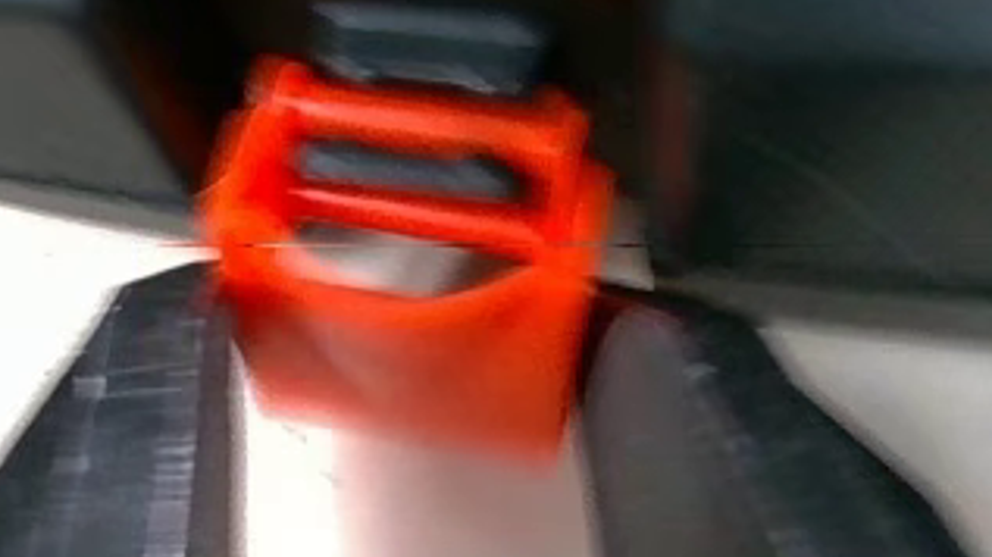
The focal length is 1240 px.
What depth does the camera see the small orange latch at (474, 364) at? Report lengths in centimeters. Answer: That's 8.8cm.
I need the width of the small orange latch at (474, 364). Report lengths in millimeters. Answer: Probably around 26mm.
